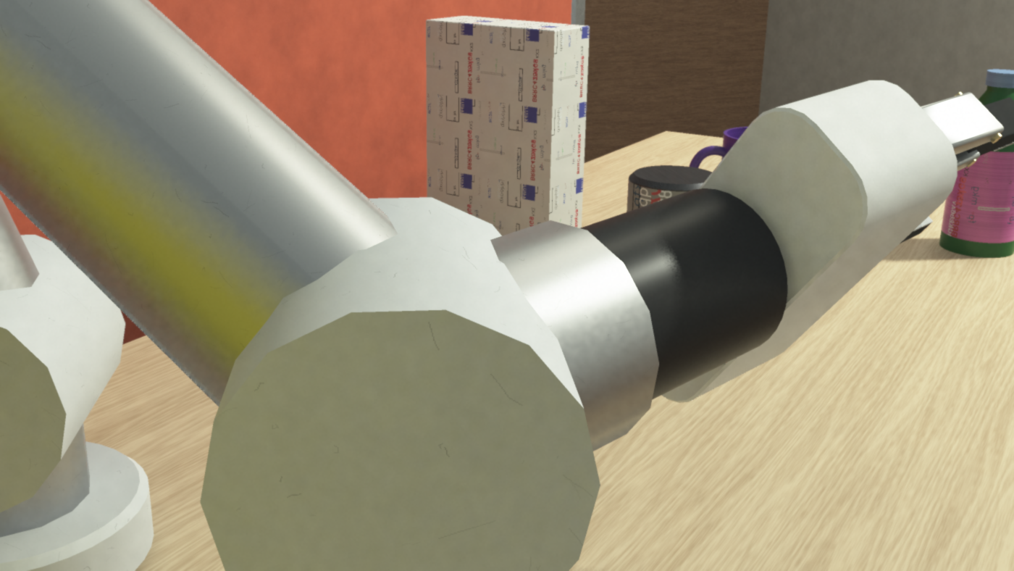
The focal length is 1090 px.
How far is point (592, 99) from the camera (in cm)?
439.5
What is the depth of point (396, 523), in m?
0.273
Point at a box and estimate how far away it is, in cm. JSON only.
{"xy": [507, 119], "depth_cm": 95.6}
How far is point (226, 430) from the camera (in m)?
0.260
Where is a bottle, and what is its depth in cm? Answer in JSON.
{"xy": [983, 193], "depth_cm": 102.7}
